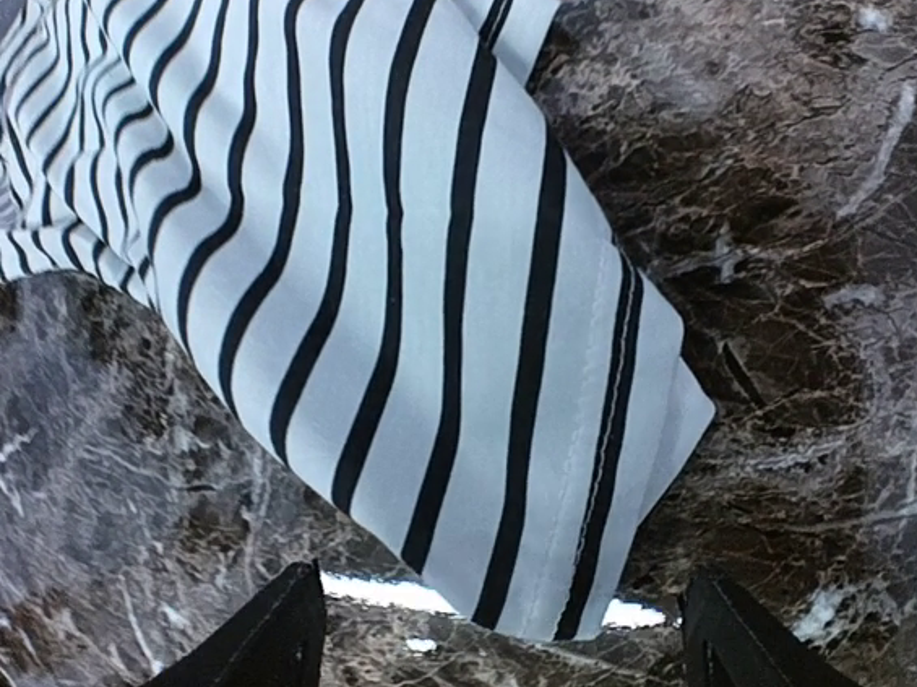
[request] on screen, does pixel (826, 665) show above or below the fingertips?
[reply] below
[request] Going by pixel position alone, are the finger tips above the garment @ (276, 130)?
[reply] no
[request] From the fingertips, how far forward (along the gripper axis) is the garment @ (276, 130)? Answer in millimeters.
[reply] 85 millimeters
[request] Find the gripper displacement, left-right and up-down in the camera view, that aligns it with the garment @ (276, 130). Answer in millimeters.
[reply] 64 millimeters left, 73 millimeters up
